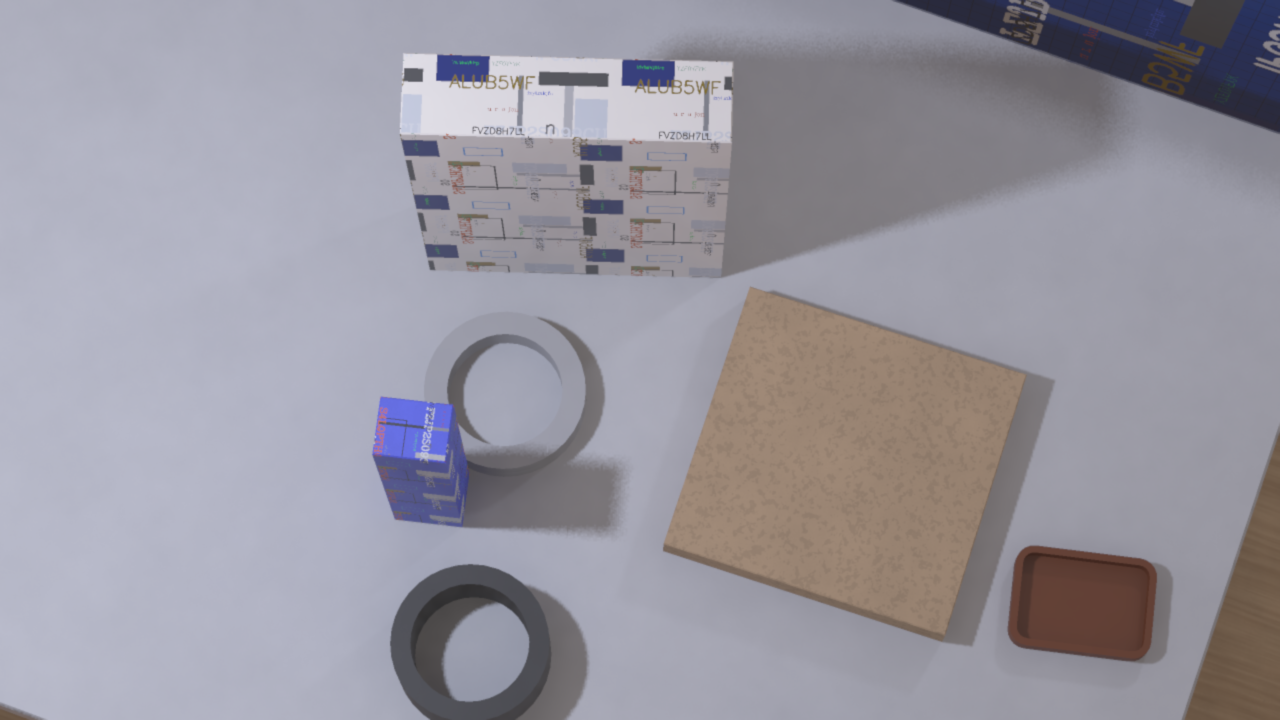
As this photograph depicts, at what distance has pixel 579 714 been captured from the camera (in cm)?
220.7

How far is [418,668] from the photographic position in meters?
2.214

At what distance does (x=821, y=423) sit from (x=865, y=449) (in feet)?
0.110

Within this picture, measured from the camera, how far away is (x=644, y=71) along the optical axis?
2007 millimetres

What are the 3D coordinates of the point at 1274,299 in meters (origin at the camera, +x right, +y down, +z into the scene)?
(0.425, -0.041, 2.276)

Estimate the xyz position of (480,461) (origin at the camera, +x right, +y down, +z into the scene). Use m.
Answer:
(-0.104, 0.066, 2.224)

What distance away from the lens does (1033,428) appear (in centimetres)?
225.4

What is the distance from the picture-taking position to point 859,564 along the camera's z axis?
86.80 inches

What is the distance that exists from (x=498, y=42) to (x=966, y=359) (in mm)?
388

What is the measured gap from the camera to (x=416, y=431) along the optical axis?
205.4cm

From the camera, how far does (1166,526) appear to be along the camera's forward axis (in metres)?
2.237

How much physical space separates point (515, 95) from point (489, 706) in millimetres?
408

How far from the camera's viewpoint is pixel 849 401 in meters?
2.232

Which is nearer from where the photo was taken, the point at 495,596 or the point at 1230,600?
the point at 495,596

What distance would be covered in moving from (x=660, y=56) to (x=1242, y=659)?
92.4 centimetres

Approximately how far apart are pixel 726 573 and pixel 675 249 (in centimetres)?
21.5

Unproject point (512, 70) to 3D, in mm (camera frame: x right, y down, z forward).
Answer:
(-75, -171, 2007)

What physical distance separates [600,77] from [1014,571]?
459mm

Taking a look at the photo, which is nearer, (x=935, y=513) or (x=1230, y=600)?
(x=935, y=513)

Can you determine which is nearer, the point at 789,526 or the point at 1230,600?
the point at 789,526

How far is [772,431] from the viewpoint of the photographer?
2.227 m
